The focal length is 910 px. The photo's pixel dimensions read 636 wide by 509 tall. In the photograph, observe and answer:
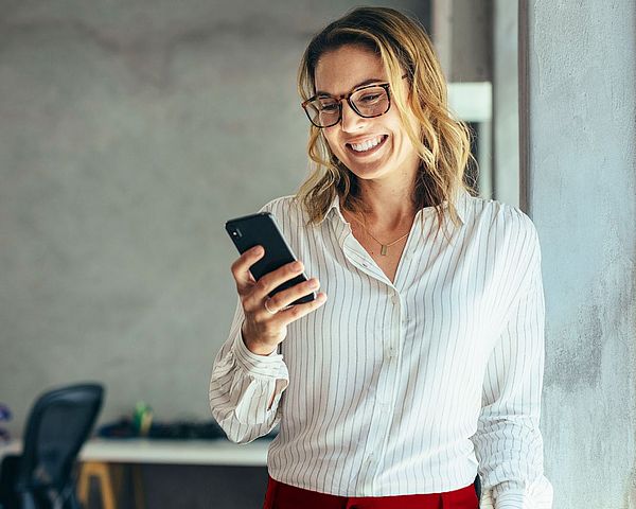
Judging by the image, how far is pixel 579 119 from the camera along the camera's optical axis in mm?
1655

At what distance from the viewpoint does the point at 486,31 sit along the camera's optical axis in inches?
137

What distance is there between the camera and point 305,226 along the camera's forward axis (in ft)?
4.97

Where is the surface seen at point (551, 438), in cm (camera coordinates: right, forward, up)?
(43, 165, -34)

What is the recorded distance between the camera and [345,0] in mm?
5262

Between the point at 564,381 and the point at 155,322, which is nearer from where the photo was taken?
the point at 564,381

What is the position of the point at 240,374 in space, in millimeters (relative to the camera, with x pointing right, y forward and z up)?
(-120, 1397, -185)

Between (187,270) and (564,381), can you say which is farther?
(187,270)

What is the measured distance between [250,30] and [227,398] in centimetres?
411

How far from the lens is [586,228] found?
64.9 inches

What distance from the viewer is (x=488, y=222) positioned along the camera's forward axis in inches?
56.9

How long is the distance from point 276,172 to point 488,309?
3.87 meters

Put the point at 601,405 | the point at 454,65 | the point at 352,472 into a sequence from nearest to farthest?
1. the point at 352,472
2. the point at 601,405
3. the point at 454,65

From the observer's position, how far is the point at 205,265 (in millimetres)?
5195

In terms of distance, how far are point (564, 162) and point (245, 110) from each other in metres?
3.74

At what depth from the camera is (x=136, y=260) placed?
523 centimetres

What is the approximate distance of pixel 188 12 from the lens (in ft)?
17.3

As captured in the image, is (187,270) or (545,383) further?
(187,270)

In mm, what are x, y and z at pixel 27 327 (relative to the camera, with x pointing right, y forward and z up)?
(-1688, 5258, -421)

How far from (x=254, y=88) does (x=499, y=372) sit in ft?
13.2

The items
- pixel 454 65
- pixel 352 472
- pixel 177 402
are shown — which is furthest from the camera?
pixel 177 402

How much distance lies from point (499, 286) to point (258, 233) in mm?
385

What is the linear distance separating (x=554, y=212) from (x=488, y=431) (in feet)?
1.47
